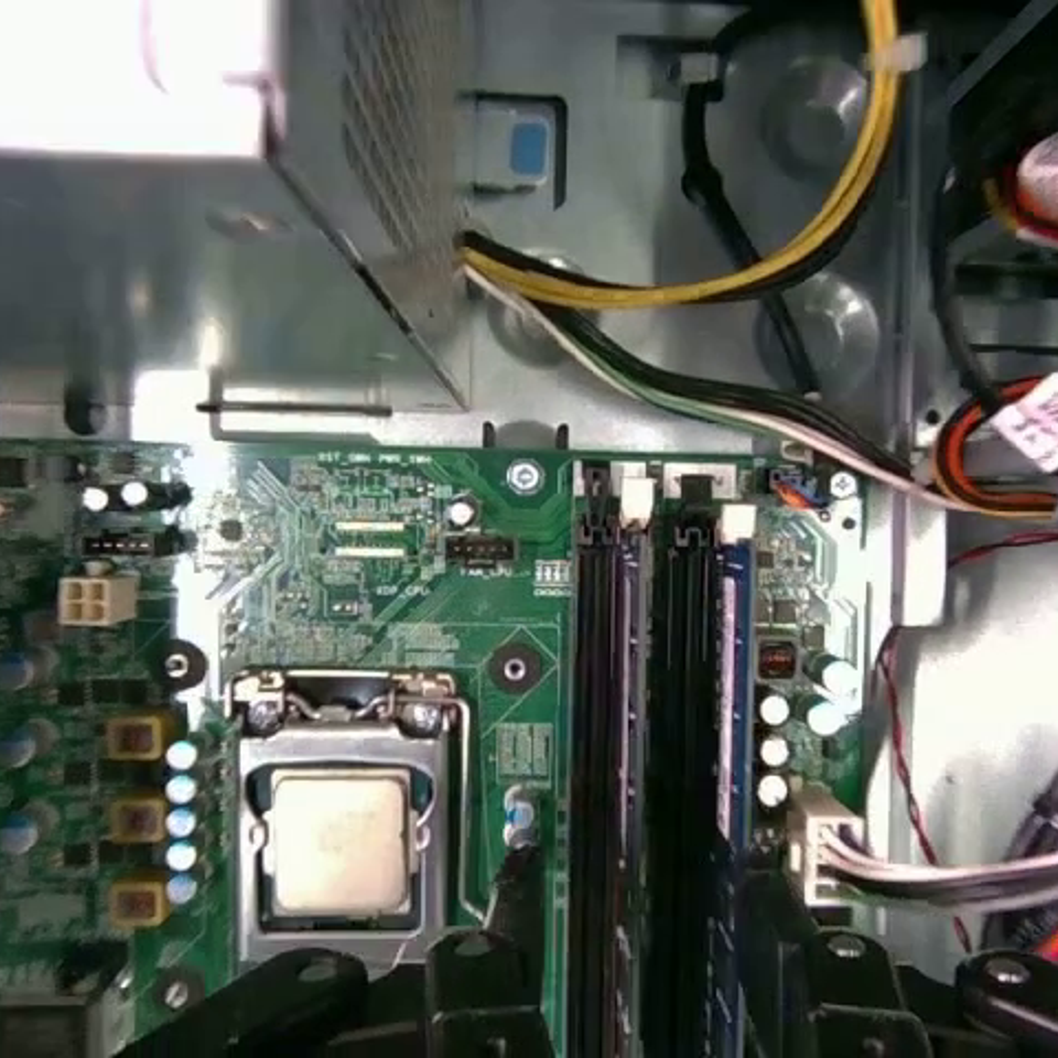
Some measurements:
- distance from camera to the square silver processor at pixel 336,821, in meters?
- 0.192 meters
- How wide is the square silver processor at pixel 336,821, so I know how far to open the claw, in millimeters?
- 31 millimeters
